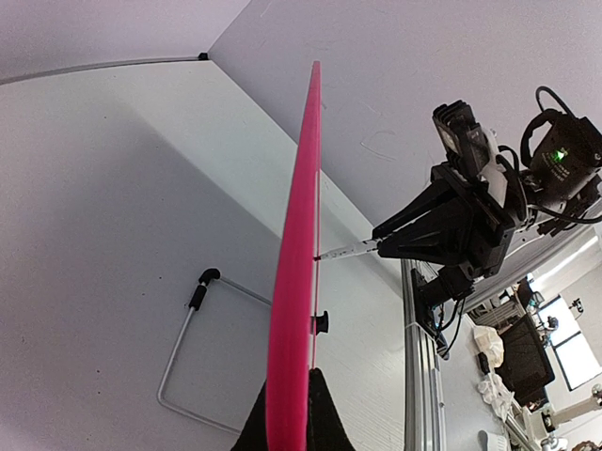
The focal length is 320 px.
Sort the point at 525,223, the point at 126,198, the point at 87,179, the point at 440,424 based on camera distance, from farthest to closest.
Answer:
the point at 440,424
the point at 126,198
the point at 87,179
the point at 525,223

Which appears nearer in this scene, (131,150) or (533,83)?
(131,150)

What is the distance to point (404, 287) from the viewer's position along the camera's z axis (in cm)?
70.0

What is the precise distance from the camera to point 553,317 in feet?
8.79

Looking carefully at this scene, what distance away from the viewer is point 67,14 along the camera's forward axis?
0.28 m

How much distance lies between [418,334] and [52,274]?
2.008 ft

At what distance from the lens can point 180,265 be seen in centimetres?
31.0

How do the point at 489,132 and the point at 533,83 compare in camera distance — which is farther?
the point at 533,83

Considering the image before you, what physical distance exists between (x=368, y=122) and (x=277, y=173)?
280mm

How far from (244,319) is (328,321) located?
0.14 m

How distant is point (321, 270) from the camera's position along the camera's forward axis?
0.49m

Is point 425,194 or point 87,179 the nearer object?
point 425,194

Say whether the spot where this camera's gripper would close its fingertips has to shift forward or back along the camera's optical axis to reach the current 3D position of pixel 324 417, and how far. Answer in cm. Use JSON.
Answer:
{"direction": "back", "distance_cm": 2.4}

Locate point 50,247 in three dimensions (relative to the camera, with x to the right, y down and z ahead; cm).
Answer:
(-20.2, 2.3, 21.4)

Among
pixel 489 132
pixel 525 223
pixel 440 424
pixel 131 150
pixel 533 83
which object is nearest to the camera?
pixel 489 132

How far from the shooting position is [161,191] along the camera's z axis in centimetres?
35.0

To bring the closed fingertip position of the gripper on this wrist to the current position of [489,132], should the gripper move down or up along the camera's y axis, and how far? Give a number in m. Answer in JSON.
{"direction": "up", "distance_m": 0.116}

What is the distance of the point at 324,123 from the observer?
29.13 inches

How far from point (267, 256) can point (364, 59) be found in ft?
1.69

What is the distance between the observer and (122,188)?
30.9 centimetres

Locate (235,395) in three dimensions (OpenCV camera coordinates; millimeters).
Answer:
(-51, 160, 260)

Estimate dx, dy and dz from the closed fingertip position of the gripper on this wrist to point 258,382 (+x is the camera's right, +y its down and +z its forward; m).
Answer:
(-0.033, 0.107, 0.193)

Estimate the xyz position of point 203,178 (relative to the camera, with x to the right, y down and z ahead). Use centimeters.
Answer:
(-11.9, -5.6, 42.1)

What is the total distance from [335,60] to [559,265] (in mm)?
3616

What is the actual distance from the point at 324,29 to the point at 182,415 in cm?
75.6

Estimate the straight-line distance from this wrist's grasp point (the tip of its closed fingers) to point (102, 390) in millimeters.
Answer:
179

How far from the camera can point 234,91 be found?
68.5 cm
